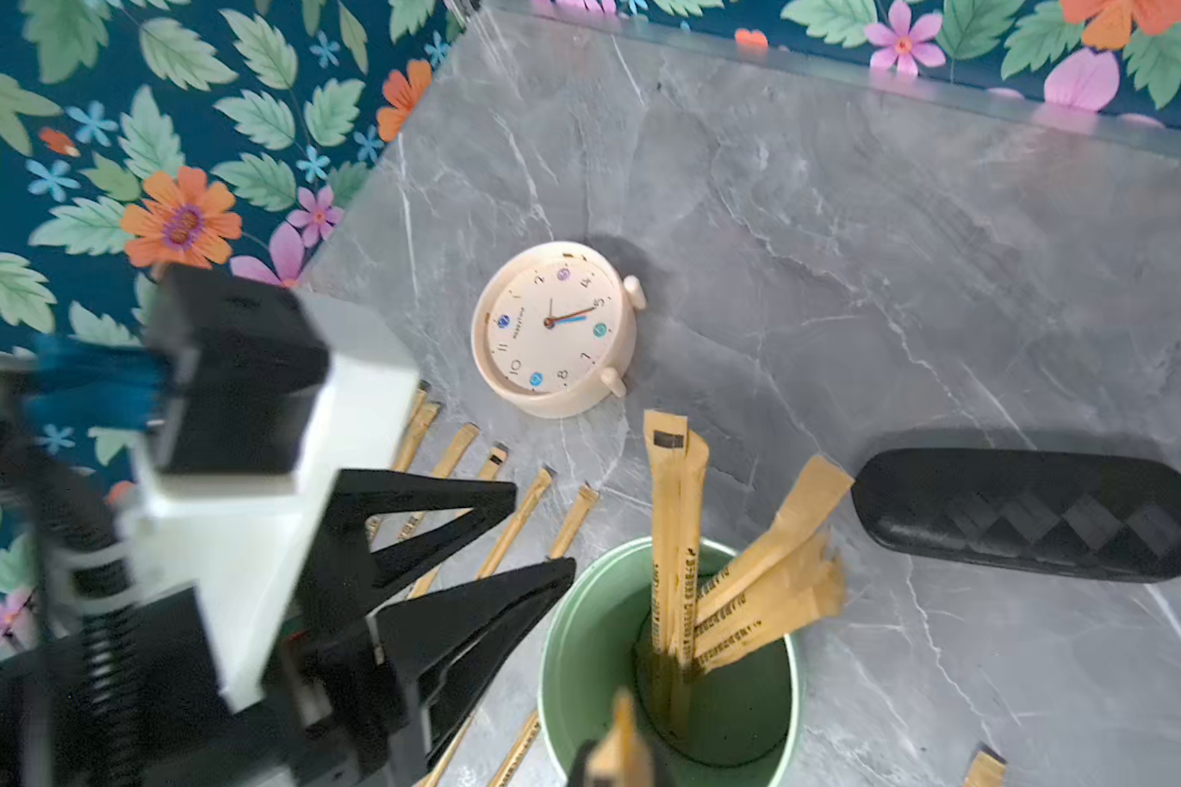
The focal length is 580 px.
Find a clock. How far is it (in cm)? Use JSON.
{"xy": [552, 336], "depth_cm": 43.7}
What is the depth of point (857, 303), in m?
0.404
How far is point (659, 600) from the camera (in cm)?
24.8
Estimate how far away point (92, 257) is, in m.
0.502
